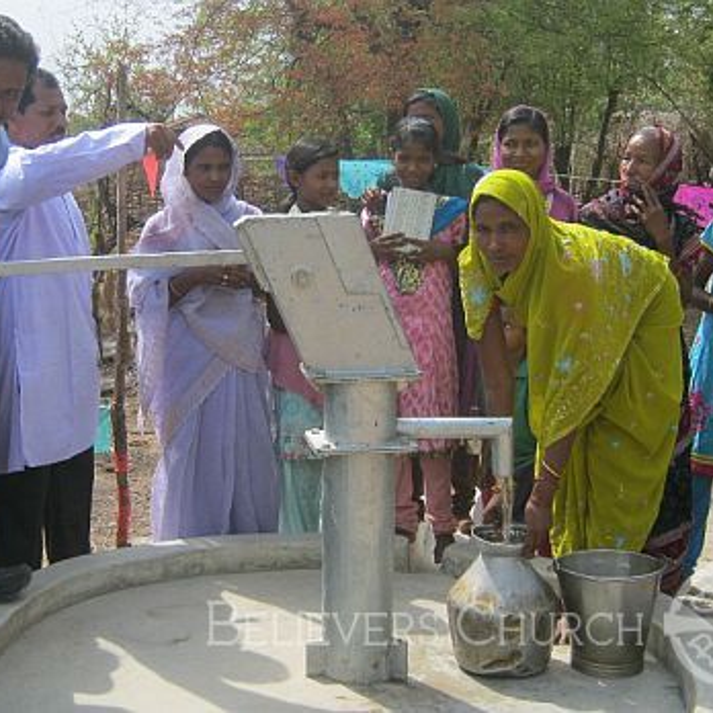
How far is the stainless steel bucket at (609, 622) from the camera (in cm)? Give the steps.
Opposite edges: (608, 549), (608, 678)
Actual size ≈ 25.7 cm
Size in pixels = 678 - 549 = 129 px
Focal length ≈ 1160 px
Depth = focal length * actual size / size in pixels = 1160 * 25.7 / 129 = 231.1 cm
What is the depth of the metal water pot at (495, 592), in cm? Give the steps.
Opposite edges: (498, 528), (498, 678)
Actual size ≈ 29.0 cm
Size in pixels = 678 - 528 = 150 px
Depth = focal length * actual size / size in pixels = 1160 * 29.0 / 150 = 224.3 cm
